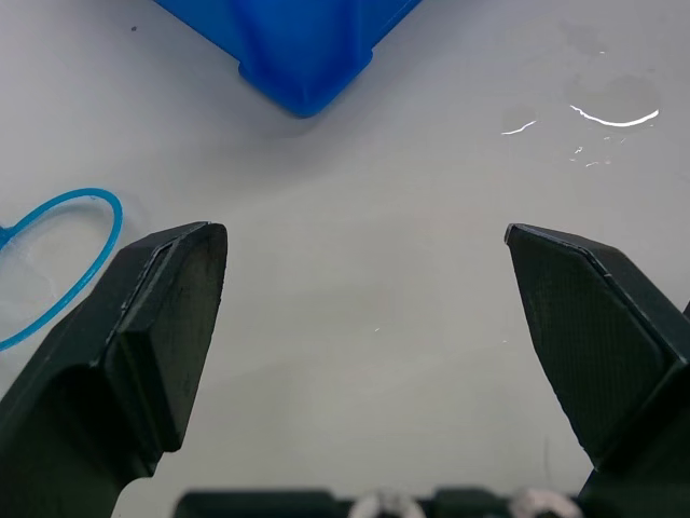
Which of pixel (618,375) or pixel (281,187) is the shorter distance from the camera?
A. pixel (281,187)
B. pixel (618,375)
B
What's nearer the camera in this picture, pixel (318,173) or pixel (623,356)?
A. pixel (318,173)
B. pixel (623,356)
B
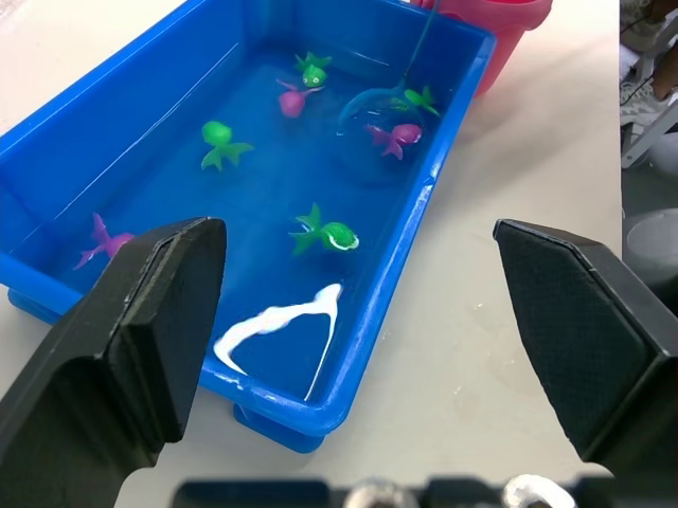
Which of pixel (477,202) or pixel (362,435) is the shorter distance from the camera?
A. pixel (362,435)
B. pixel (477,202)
A
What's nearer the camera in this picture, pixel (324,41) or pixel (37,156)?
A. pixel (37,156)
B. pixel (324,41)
A
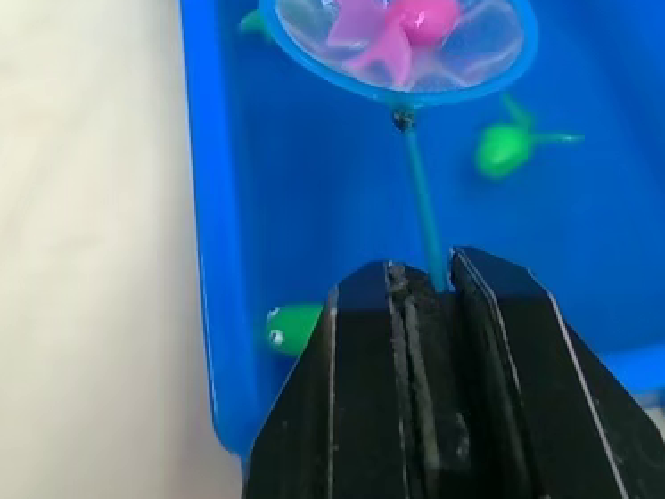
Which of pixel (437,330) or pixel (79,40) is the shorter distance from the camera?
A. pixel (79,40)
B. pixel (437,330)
B
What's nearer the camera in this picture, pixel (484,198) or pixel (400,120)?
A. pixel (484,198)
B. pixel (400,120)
B
